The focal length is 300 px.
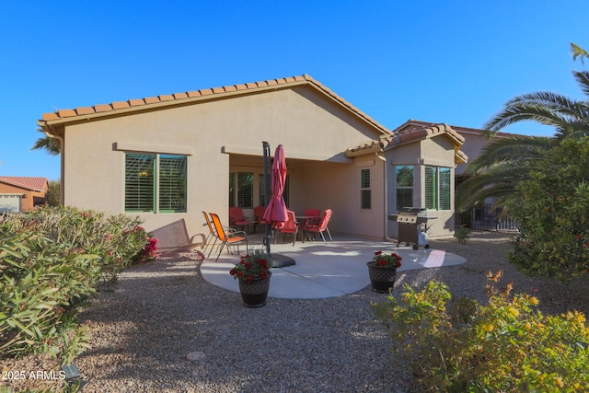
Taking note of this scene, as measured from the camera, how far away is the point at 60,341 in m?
2.99

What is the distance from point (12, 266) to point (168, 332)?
180cm

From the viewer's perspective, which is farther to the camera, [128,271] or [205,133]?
[205,133]

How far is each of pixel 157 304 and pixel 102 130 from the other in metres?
5.41

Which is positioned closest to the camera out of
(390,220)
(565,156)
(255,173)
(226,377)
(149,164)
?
(226,377)

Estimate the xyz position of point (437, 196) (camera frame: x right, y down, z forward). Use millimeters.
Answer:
(5449, 0, 11305)

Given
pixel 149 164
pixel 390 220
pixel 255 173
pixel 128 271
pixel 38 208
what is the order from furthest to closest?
pixel 255 173, pixel 390 220, pixel 149 164, pixel 128 271, pixel 38 208

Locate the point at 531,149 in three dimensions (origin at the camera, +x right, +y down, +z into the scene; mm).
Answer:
(7826, -1550, 9805)

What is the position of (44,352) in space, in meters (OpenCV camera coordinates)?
(-2.33, 1.45, 2.77)

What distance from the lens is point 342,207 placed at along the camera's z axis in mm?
11867

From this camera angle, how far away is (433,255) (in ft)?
26.3

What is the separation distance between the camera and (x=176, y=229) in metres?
8.52

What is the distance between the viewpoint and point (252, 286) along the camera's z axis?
418cm

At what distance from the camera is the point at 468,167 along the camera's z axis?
1132 cm

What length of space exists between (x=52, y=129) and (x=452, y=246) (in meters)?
11.7

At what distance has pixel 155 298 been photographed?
4.68 m

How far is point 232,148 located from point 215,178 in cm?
105

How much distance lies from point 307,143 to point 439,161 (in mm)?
5012

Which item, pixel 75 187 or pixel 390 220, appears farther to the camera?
pixel 390 220

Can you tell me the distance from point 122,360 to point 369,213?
9100 mm

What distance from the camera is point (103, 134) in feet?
25.0

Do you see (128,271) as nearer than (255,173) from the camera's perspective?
Yes

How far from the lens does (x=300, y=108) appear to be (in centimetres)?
1066
